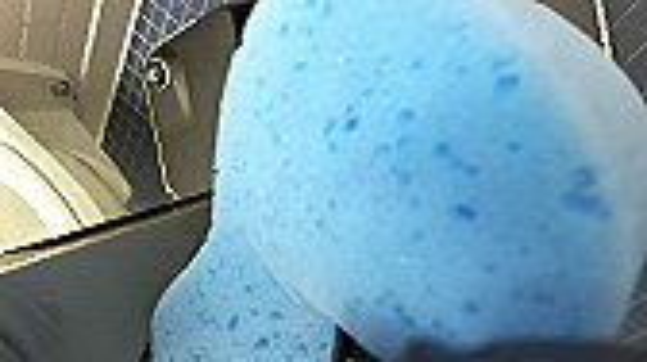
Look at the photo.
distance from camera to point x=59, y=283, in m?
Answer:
0.133 m
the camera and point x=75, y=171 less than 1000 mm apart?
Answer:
yes
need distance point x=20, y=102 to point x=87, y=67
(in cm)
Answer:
19.5 cm
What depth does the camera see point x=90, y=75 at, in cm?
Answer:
95.5 cm
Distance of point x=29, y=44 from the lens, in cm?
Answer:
82.5 cm
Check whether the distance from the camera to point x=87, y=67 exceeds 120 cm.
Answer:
no
